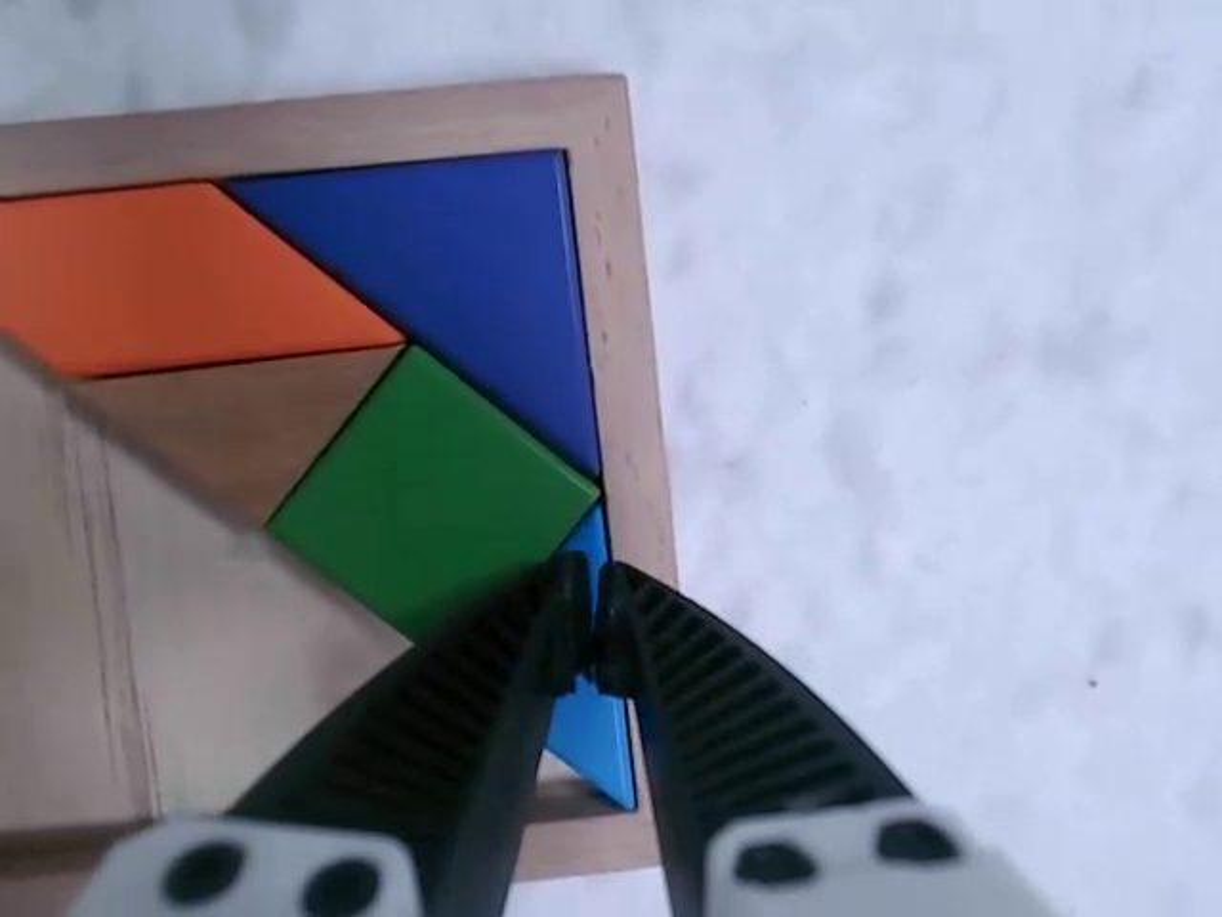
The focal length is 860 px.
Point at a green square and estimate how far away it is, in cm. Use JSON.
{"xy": [430, 486], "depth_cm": 13.2}
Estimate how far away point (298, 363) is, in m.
0.128
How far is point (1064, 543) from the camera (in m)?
0.147
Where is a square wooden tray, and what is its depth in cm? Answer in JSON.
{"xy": [608, 228], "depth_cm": 13.0}
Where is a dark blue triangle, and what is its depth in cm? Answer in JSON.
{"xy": [459, 268], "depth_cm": 12.8}
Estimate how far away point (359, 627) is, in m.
0.140
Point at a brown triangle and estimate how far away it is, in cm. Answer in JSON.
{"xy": [247, 430], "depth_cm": 12.9}
